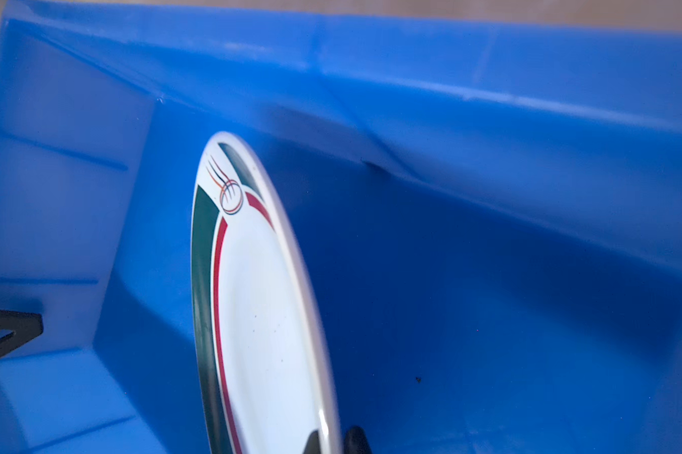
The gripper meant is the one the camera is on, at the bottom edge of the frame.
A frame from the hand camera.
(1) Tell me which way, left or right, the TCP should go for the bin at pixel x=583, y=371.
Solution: right
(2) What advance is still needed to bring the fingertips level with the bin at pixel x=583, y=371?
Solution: 0.027 m
